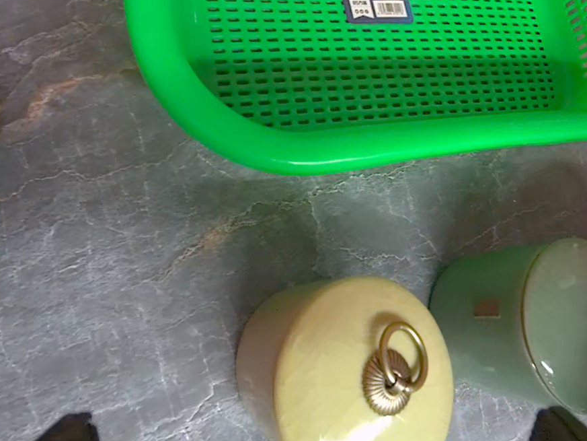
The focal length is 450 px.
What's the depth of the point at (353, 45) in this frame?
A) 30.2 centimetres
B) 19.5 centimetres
A
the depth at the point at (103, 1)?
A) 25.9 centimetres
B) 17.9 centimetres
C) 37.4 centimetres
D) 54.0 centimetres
A
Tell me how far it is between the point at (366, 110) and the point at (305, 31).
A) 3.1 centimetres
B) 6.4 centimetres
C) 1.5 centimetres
B
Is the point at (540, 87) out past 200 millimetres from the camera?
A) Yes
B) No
A
